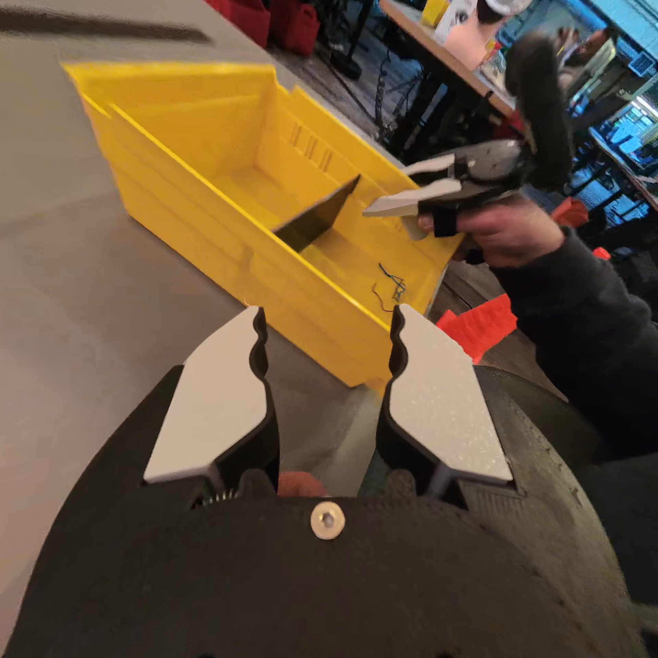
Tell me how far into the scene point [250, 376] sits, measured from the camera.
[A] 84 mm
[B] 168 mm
[A]
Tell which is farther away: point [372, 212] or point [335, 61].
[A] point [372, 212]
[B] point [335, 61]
[B]
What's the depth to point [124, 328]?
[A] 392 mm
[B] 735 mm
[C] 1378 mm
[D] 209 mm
[D]
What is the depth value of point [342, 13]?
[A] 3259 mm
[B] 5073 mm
[A]
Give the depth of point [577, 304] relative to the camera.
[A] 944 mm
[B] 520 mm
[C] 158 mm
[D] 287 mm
[D]
